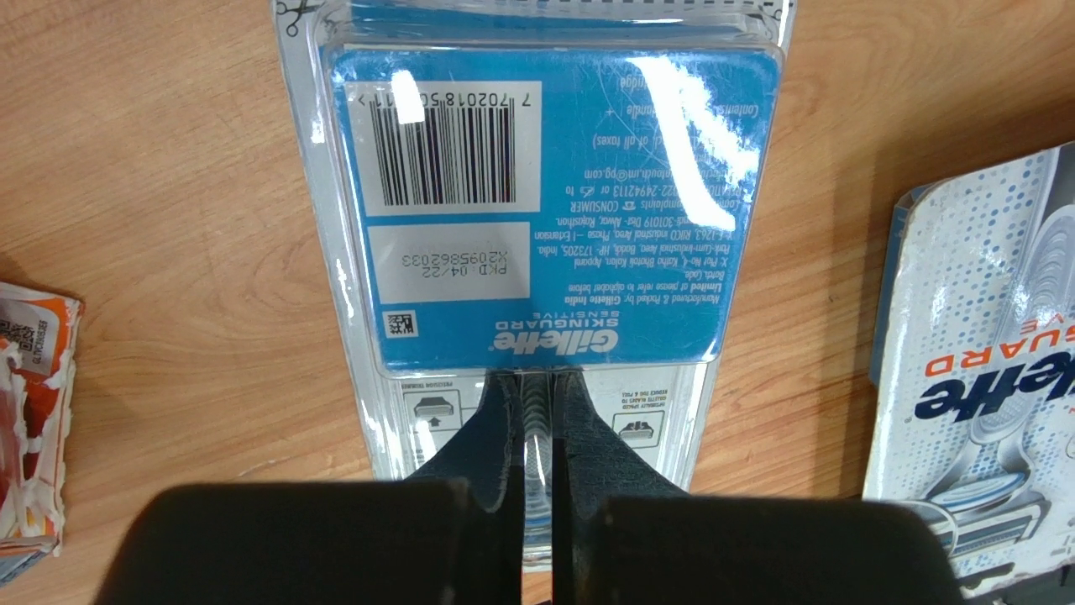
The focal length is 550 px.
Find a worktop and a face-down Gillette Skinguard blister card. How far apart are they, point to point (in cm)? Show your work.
Worktop: pixel (165, 252), depth ≈ 12.3 cm
Face-down Gillette Skinguard blister card: pixel (555, 189), depth ≈ 10.4 cm
Difference across the image ≈ 8.9 cm
Depth difference = 12.3 - 10.4 = 1.9 cm
Total distance = sqrt(difference across the image^2 + depth difference^2) = sqrt(8.9^2 + 1.9^2) = 9.1 cm
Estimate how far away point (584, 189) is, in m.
0.104
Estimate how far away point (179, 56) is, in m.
0.103
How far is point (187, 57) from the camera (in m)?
0.103
